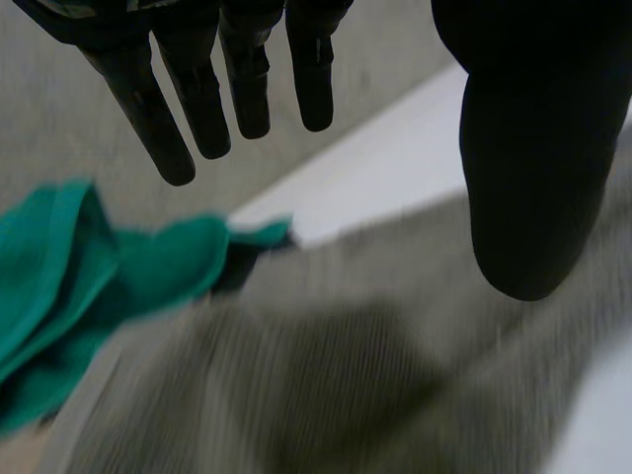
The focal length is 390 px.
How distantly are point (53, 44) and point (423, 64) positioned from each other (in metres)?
0.637

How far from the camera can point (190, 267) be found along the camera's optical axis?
0.374 m

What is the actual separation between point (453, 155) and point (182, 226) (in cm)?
30.1

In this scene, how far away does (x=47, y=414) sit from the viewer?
0.810 feet

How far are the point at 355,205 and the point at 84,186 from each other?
10.42 inches

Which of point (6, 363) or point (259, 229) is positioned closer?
point (6, 363)

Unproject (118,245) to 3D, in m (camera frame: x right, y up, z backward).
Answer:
(-0.180, -0.005, -0.351)

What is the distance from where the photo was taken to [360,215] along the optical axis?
1.346 ft

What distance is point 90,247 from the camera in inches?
11.97

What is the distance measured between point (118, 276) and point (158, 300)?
41mm

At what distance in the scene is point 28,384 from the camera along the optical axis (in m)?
0.254

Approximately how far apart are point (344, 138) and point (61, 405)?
0.615 meters

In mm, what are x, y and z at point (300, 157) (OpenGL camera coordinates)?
(-30, 153, -716)

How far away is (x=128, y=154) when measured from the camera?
59.3 cm

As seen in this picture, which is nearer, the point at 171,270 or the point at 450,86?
the point at 171,270

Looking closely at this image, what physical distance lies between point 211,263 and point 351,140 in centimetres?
40.7

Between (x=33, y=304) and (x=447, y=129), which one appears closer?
(x=33, y=304)

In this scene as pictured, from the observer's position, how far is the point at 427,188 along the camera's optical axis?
39.0 cm

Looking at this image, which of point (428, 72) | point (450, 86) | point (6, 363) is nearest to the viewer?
point (6, 363)

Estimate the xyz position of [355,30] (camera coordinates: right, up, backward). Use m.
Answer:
(0.072, 0.386, -0.706)

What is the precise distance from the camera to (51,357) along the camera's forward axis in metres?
0.268

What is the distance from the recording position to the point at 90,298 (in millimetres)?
280

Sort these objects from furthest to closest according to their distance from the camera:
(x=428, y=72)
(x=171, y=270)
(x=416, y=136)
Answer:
(x=428, y=72) → (x=416, y=136) → (x=171, y=270)
